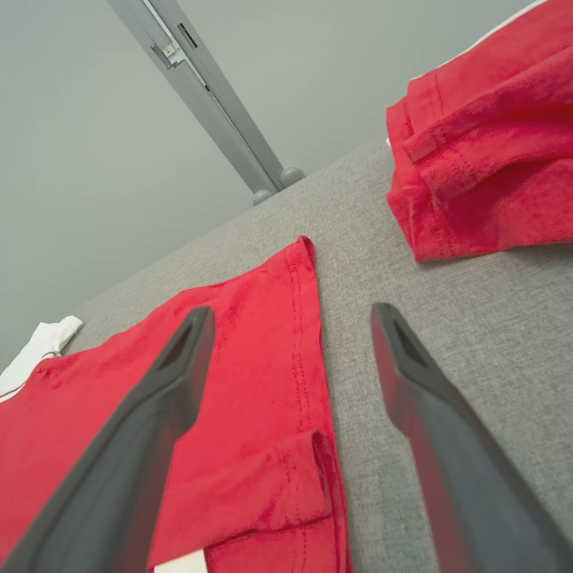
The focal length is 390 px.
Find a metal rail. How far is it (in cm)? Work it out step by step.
Location: (214, 103)
Edge pixels: (185, 103), (223, 75)
Apparent size = sqrt((223 - 185)^2 + (103 - 75)^2) = 47 px
Real size ≈ 6.9 cm
Distance from the camera = focal length * real size / apparent size = 390 * 6.9 / 47 = 57.3 cm
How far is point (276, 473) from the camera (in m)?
0.160
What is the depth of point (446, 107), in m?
0.212
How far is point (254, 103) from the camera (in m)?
0.596
